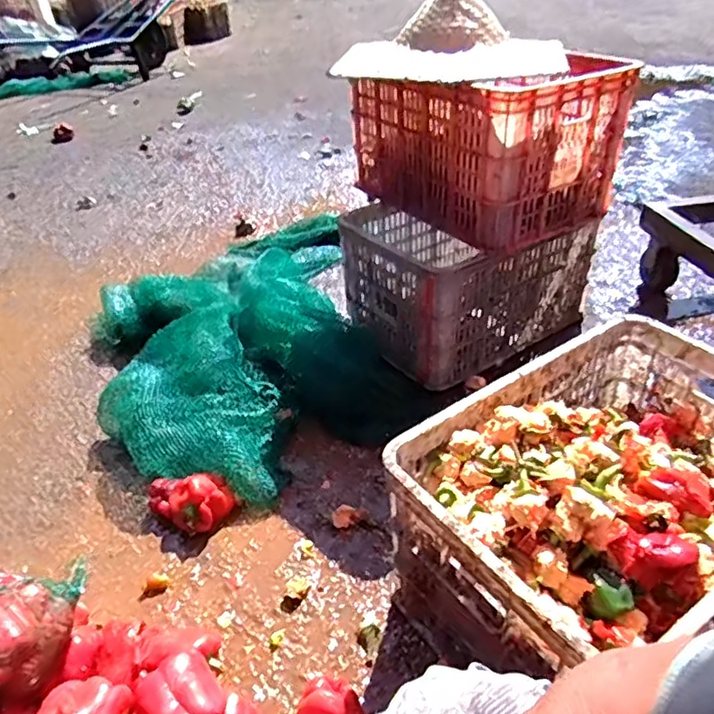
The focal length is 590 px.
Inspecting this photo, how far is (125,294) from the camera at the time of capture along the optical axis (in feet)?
4.81

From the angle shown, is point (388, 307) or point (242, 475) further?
point (388, 307)

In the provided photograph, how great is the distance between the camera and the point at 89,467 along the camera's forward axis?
112.8 centimetres

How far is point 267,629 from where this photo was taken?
83.6cm

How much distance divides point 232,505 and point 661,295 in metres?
1.20

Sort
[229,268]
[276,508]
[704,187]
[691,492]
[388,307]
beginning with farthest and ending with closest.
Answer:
[704,187]
[229,268]
[388,307]
[276,508]
[691,492]

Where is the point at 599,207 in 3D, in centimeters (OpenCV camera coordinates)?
(49.3, -30.3, 118.2)

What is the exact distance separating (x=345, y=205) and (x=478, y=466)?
161.3 centimetres

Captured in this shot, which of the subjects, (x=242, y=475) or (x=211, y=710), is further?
(x=242, y=475)

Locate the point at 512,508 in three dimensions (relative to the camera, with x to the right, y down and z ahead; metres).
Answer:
(0.177, 0.173, 0.659)

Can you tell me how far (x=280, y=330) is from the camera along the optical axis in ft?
3.98

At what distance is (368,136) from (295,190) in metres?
1.03

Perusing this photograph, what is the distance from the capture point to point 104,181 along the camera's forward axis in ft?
8.36

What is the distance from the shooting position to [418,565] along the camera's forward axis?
2.363ft

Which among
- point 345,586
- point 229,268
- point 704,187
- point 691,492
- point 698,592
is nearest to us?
point 698,592

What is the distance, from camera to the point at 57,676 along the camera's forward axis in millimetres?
715

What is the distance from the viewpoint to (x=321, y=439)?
3.746 feet

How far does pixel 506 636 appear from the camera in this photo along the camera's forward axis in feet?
2.04

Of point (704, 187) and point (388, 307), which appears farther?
point (704, 187)

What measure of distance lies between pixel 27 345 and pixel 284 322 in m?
0.76

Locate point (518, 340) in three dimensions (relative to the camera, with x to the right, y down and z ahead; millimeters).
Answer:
(372, -37, 1337)

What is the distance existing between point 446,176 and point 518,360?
0.45m

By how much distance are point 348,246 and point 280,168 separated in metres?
1.39
